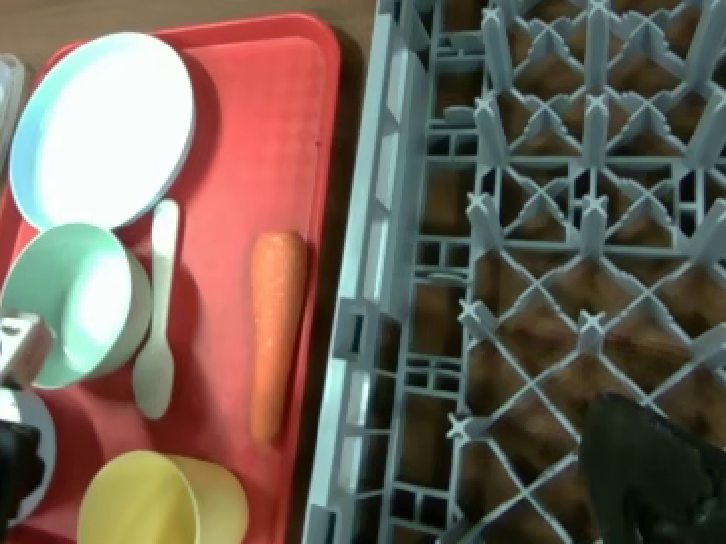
> If something struck the grey rack at pixel column 632, row 224 on its right as seen in the photo, would the grey rack at pixel column 632, row 224 move toward the edge or the middle of the frame?
the middle
> Suppose two copies of the grey rack at pixel column 632, row 224 slid sideways at the same speed in opposite directions. Which way, left or right, is the one that exits the photo first going?
right
